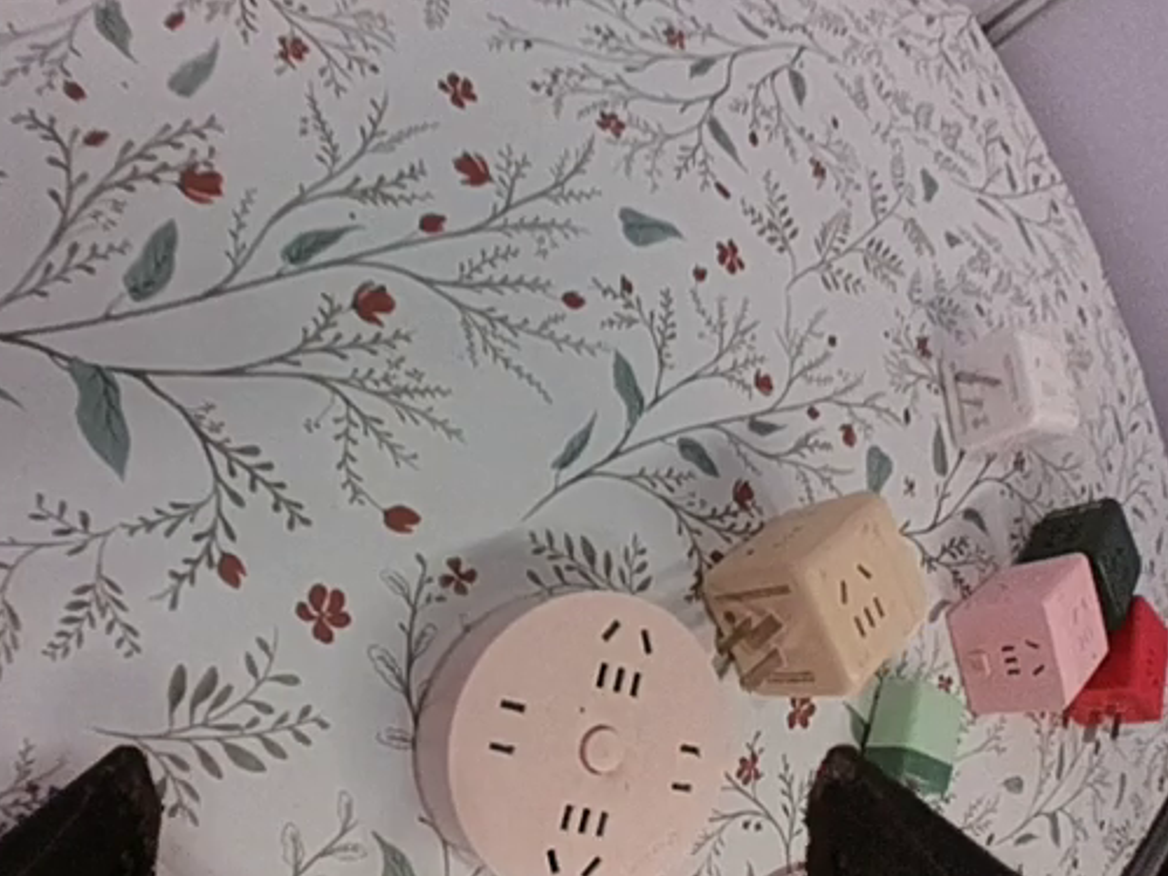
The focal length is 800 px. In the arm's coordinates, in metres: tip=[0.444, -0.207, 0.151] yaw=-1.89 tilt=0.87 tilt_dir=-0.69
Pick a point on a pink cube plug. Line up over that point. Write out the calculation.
Pink cube plug: pixel (1028, 633)
Spot straight below the gripper: (289, 730)
Error right in the picture ≈ 0.317 m
Error up in the picture ≈ 0.020 m
Picture right, in the arm's axes = (cos(yaw), sin(yaw)) = (cos(-1.89), sin(-1.89)) = (-0.314, -0.949)
Picture up, in the arm's axes = (-sin(yaw), cos(yaw)) = (0.949, -0.314)
Move = error right · picture right + error up · picture up = 0.317 · (-0.314, -0.949) + 0.020 · (0.949, -0.314) = (-0.081, -0.307) m
Goal = tip + move = (0.444, -0.207) + (-0.081, -0.307) = (0.363, -0.514) m
Length of the move = √((-0.081)² + (-0.307)²) = 0.318 m
Lined up before moving (within 0.02 m)? 0.318 ≥ 0.02, so no
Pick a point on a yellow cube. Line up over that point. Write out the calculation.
Yellow cube: pixel (820, 598)
Spot straight below the gripper: (289, 730)
Error right in the picture ≈ 0.155 m
Error up in the picture ≈ 0.040 m
Picture right, in the arm's axes = (cos(yaw), sin(yaw)) = (cos(-1.89), sin(-1.89)) = (-0.314, -0.949)
Picture up, in the arm's axes = (-sin(yaw), cos(yaw)) = (0.949, -0.314)
Move = error right · picture right + error up · picture up = 0.155 · (-0.314, -0.949) + 0.040 · (0.949, -0.314) = (-0.011, -0.160) m
Goal = tip + move = (0.444, -0.207) + (-0.011, -0.160) = (0.433, -0.367) m
Length of the move = √((-0.011)² + (-0.160)²) = 0.160 m
Lined up before moving (within 0.02 m)? 0.160 ≥ 0.02, so no
